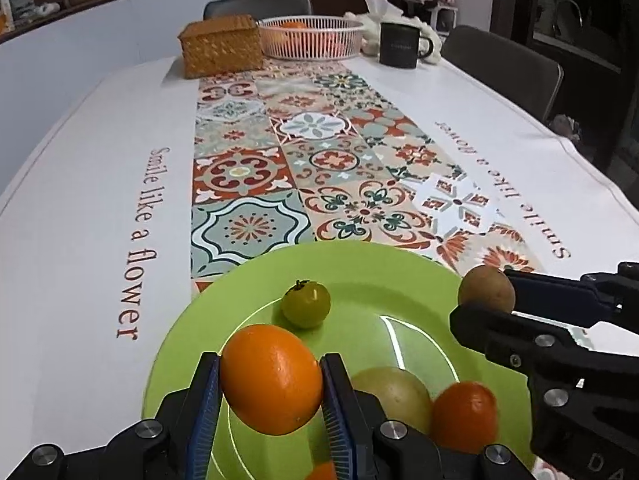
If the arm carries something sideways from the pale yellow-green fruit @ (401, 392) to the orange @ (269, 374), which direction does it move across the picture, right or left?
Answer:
left
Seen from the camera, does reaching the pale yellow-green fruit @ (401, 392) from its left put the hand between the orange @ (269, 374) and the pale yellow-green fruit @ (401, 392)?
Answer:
yes
